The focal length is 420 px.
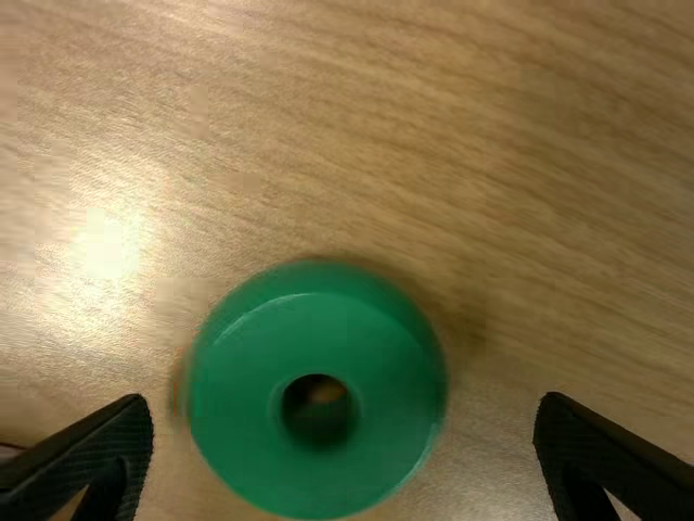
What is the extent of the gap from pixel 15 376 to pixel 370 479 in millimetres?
89

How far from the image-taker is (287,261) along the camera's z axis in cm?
10.0

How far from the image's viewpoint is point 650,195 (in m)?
0.102

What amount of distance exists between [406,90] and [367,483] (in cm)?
8.7

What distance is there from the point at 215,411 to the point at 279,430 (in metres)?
0.014

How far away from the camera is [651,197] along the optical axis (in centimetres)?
10.2

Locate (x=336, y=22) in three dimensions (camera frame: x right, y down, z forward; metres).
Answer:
(-0.001, -0.053, 0.092)

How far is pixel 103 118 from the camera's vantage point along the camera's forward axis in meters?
0.093

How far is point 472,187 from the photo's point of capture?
10.0cm

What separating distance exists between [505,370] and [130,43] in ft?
0.385

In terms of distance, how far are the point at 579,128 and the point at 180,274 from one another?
100 mm

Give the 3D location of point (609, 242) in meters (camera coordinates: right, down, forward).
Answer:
(0.067, -0.005, 0.104)

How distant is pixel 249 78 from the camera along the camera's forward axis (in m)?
0.093

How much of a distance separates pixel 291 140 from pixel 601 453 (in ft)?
0.272

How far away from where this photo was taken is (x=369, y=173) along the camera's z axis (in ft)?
0.321

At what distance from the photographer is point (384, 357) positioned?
0.085m

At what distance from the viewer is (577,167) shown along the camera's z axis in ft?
0.328

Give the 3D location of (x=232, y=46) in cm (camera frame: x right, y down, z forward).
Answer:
(-2.4, -4.7, 9.2)
